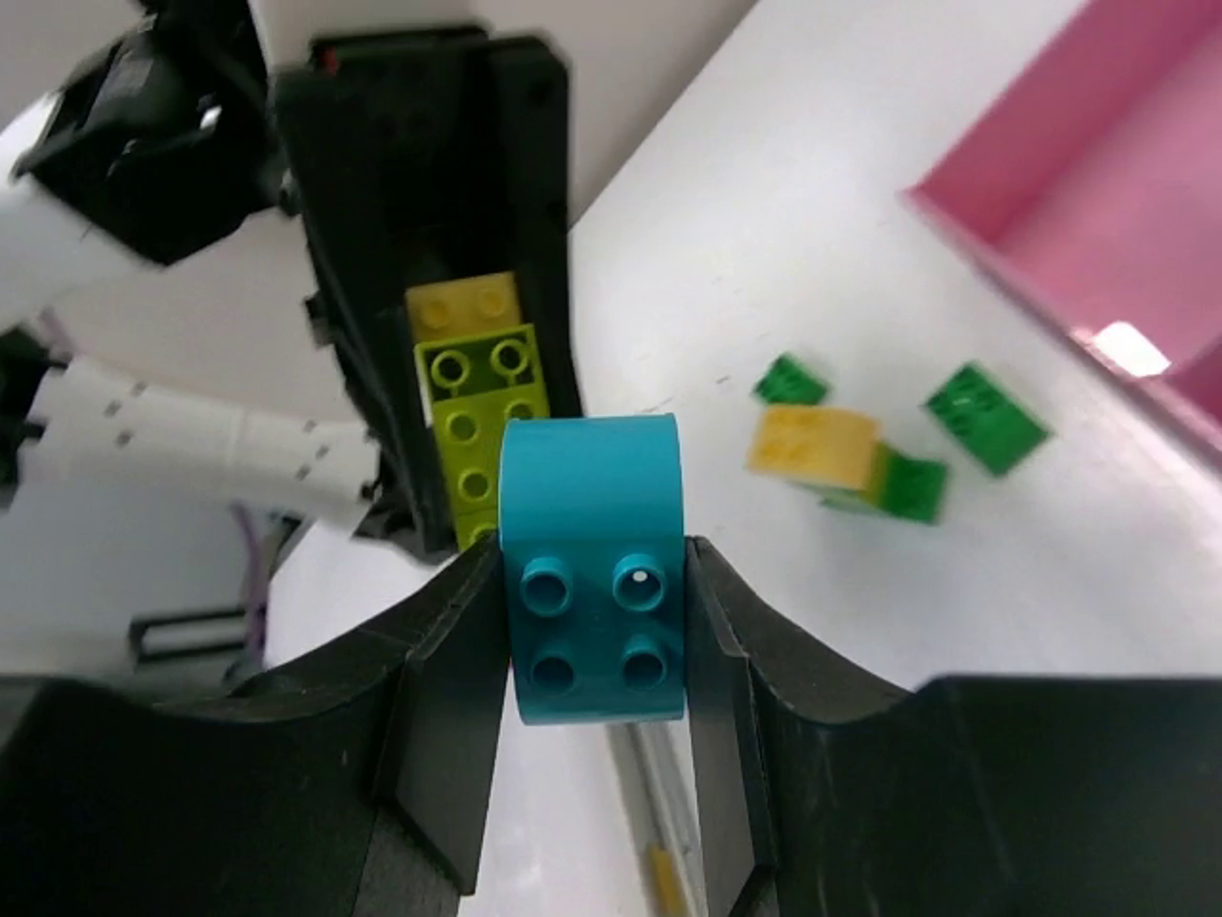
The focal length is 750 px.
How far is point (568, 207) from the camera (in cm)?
21.7
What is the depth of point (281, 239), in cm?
69.4
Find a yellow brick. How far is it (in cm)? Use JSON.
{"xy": [478, 304], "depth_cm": 20.8}
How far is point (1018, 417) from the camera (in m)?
0.34
